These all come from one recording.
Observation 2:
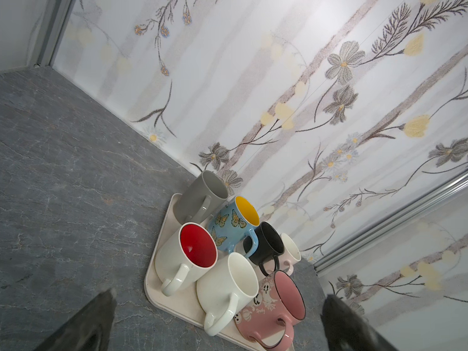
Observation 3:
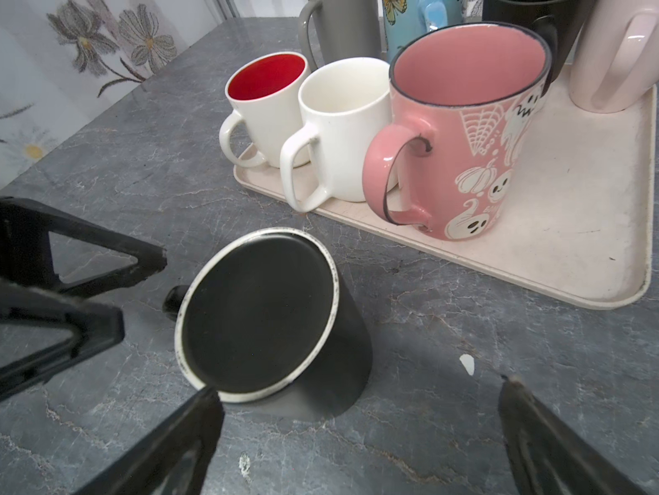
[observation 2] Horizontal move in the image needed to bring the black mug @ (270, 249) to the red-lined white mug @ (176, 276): left.
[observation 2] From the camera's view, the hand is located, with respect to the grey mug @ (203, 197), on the right.
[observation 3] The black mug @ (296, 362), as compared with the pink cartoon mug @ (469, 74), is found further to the left in the image.
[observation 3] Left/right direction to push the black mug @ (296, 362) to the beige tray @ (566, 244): right.
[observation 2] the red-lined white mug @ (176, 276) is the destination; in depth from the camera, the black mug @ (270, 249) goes closer
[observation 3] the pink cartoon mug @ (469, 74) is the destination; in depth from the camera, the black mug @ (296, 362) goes farther
